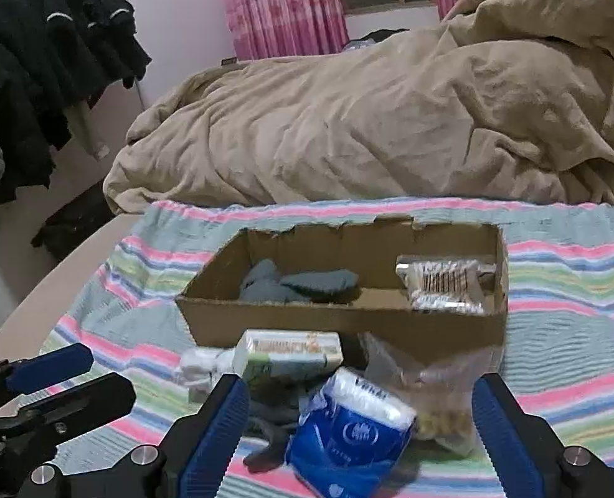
(1) For this image, determine the depth of pixel (254, 418). Answer in a sentence.
Solution: The scene depth at pixel (254, 418) is 23.7 cm.
(2) depth check: pixel (98, 79) vs pixel (548, 361), which is farther
Answer in a sentence.
Solution: Of the two, pixel (98, 79) and pixel (548, 361), the farther is pixel (98, 79).
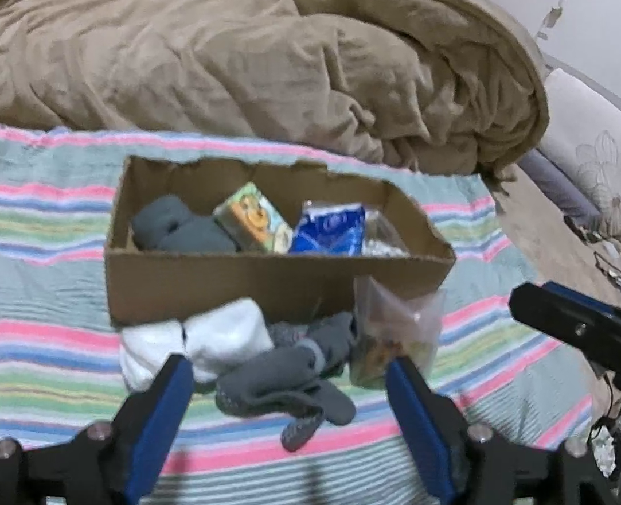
(3) For this image, determine the depth of pixel (156, 83). Answer in a sentence.
Solution: The scene depth at pixel (156, 83) is 38.3 cm.
(4) depth check: pixel (414, 18) vs pixel (318, 503), which is farther
Answer in a sentence.
Solution: Of the two, pixel (414, 18) and pixel (318, 503), the farther is pixel (414, 18).
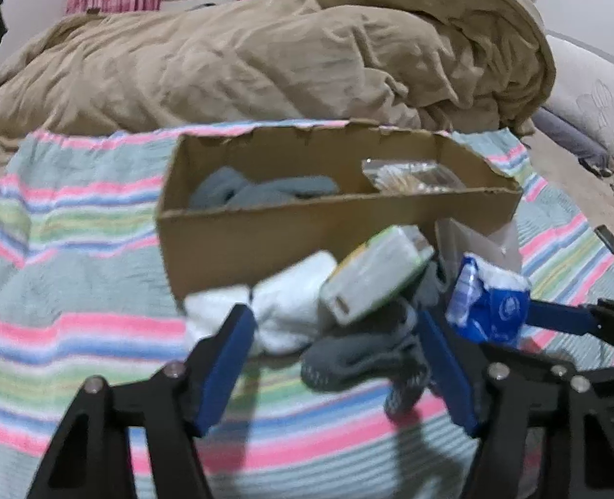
(5) For this image, determine the depth of pixel (257, 308). Answer in a sentence.
Solution: The scene depth at pixel (257, 308) is 14.5 cm.
(6) depth check: pixel (358, 406) vs pixel (201, 359), which is farther
Answer in a sentence.
Solution: Of the two, pixel (358, 406) and pixel (201, 359), the farther is pixel (358, 406).
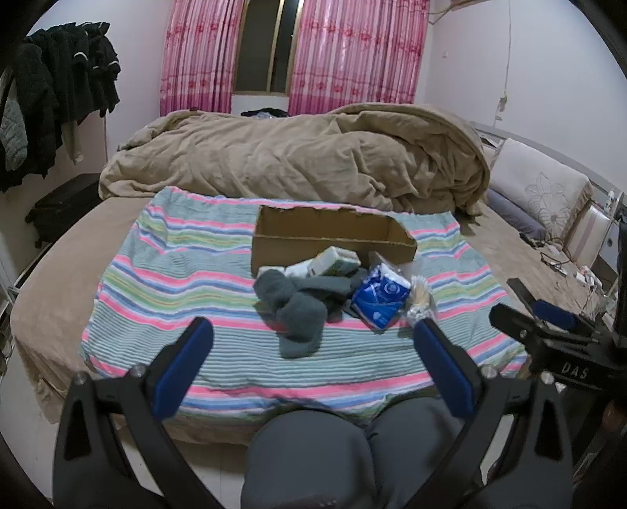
(7) For this image, determine the depth of pixel (142, 409). Answer in a sentence.
Solution: The scene depth at pixel (142, 409) is 4.8 cm.
(8) depth check: pixel (202, 304) vs pixel (253, 404), which is farther
Answer in a sentence.
Solution: Of the two, pixel (202, 304) and pixel (253, 404), the farther is pixel (202, 304).
